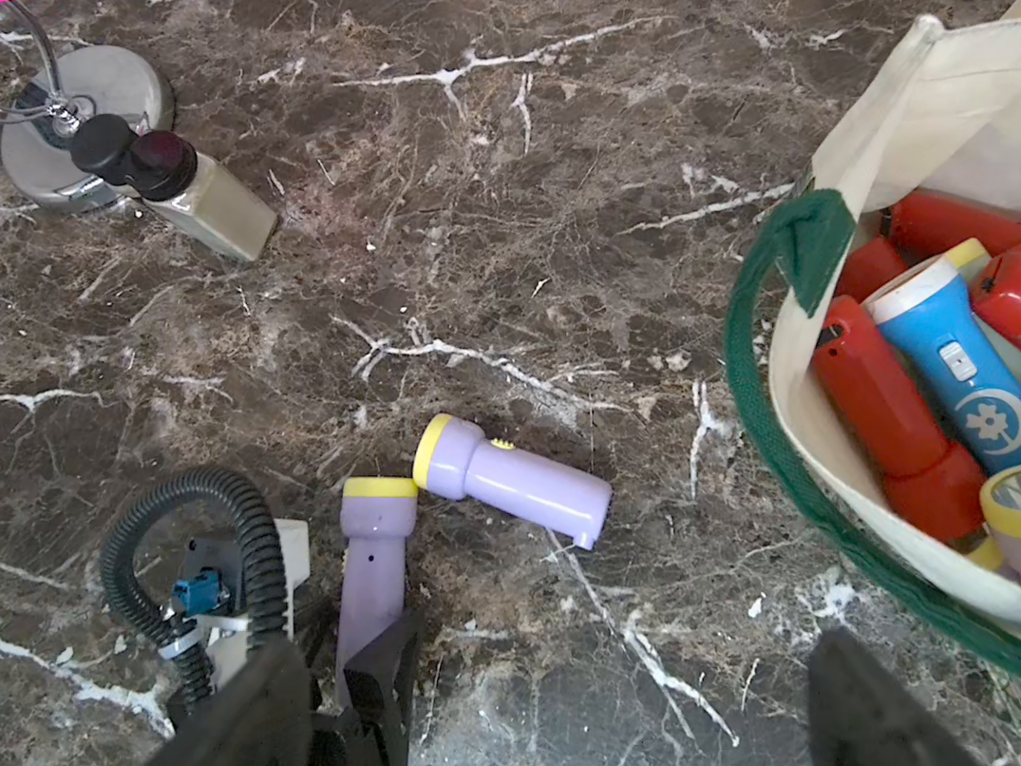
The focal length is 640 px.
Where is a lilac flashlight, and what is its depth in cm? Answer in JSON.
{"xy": [467, 464], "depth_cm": 38.8}
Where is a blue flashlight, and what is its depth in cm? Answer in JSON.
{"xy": [923, 317], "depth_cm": 32.0}
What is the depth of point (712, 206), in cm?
46.3
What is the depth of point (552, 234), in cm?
47.2
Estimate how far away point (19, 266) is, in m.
0.523
